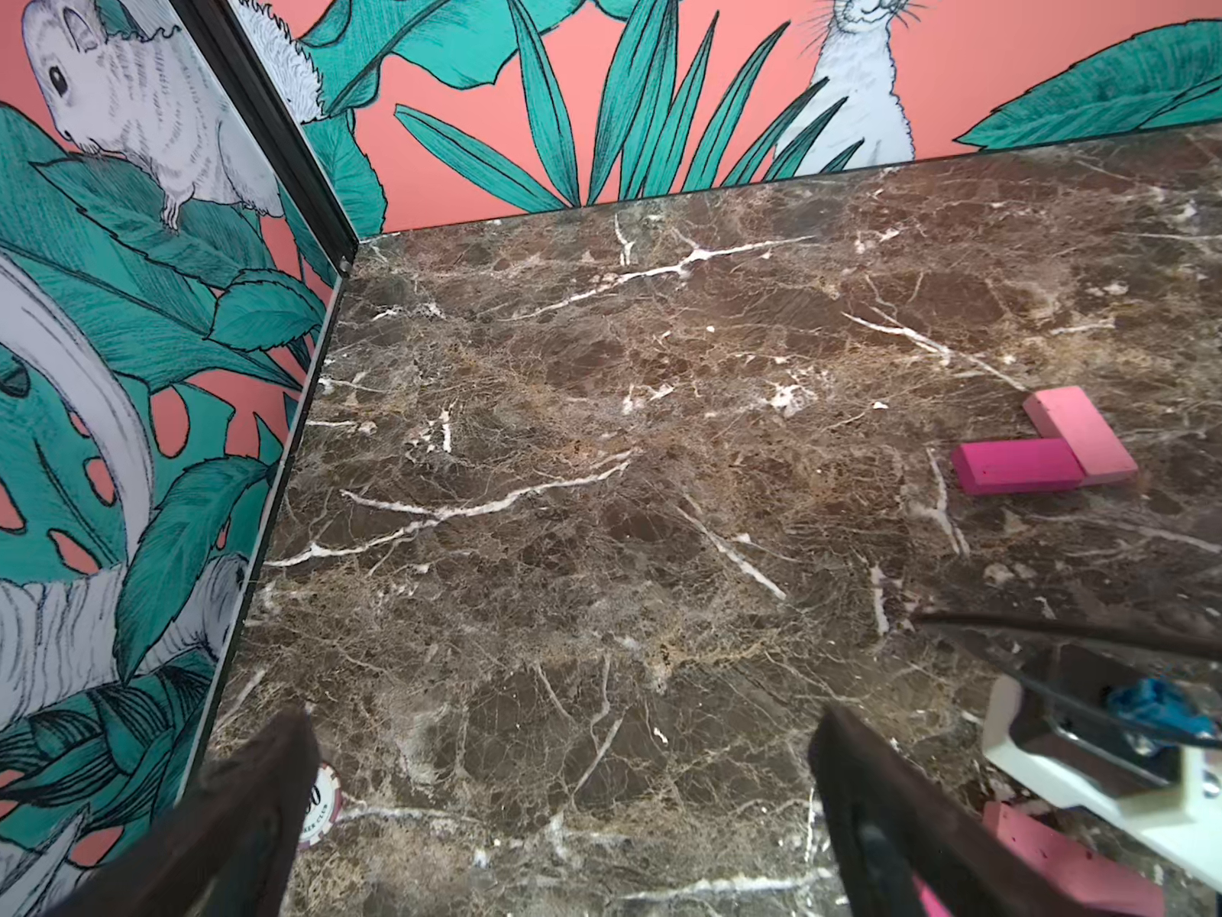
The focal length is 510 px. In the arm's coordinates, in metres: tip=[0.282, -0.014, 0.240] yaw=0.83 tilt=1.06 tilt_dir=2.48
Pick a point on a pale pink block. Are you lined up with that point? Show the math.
Pale pink block: at (1100, 883)
Going straight down, the gripper lands at: (619, 784)
Offset right in the image ≈ 0.208 m
Offset up in the image ≈ -0.036 m
Image right, in the arm's axes = (cos(yaw), sin(yaw)) = (cos(0.83), sin(0.83)) = (0.675, 0.738)
Image up, in the arm's axes = (-sin(yaw), cos(yaw)) = (-0.738, 0.675)
Move = offset right * image right + offset up * image up = 0.208 * (0.675, 0.738) + (-0.036) * (-0.738, 0.675) = (0.167, 0.129) m
New position = tip + move = (0.282, -0.014) + (0.167, 0.129) = (0.449, 0.115) m
Length of the move = sqrt(0.167^2 + 0.129^2) = 0.211 m
Lined up (within 0.02 m)? 0.211 >= 0.02, so no
